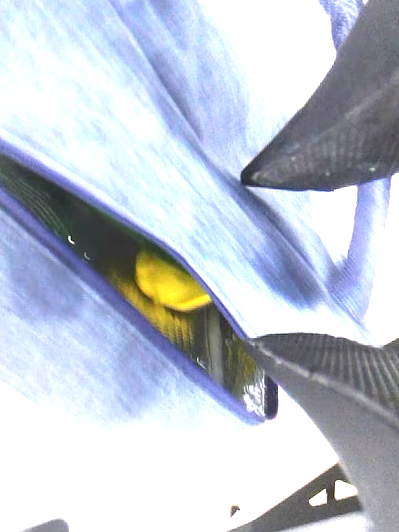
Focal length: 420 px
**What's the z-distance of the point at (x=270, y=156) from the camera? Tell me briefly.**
From the lens, the point at (x=270, y=156) is about 9.9cm away.

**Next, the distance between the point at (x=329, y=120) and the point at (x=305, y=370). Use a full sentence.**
The 3D distance between the point at (x=329, y=120) and the point at (x=305, y=370) comes to 4.8cm.

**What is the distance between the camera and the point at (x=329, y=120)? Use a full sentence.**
From the viewpoint of this photo, the point at (x=329, y=120) is 7.7cm away.

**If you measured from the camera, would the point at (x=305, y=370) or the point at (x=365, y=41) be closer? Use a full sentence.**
Between the point at (x=305, y=370) and the point at (x=365, y=41), the one closer to the camera is the point at (x=365, y=41).

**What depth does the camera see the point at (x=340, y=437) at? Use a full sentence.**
The estimated depth of the point at (x=340, y=437) from the camera is 7.4cm.

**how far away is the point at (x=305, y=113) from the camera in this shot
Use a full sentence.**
In camera coordinates, the point at (x=305, y=113) has a depth of 8.5cm.

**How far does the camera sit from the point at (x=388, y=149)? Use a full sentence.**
From where the picture was taken, the point at (x=388, y=149) is about 8.4cm away.

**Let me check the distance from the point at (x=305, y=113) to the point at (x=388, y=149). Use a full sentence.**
Taking depth into account, the point at (x=305, y=113) and the point at (x=388, y=149) are 1.8cm apart.

